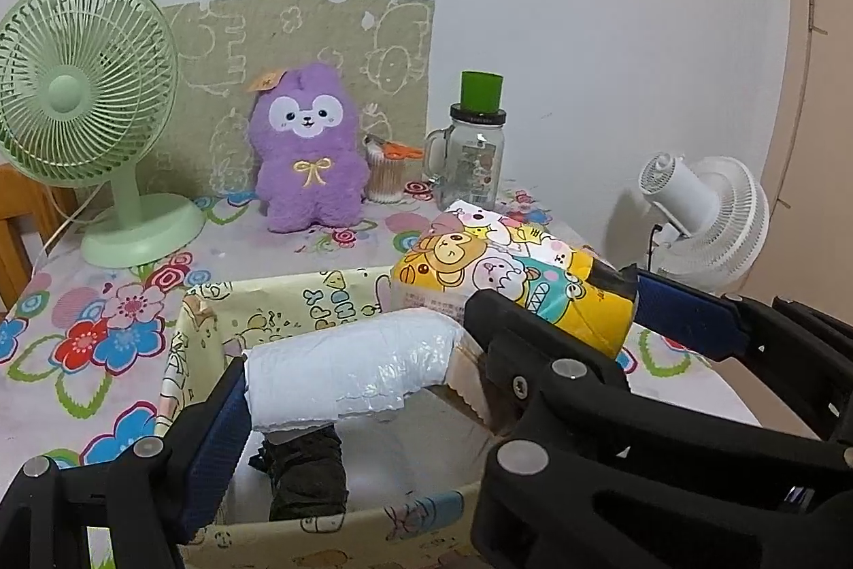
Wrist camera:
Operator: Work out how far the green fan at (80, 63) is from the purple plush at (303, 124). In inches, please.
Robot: 10.6 inches
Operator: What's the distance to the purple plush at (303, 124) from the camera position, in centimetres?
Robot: 47.5 centimetres
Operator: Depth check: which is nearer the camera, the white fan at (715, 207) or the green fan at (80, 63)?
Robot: the green fan
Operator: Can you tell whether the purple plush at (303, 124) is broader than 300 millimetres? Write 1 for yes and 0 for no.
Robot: 0
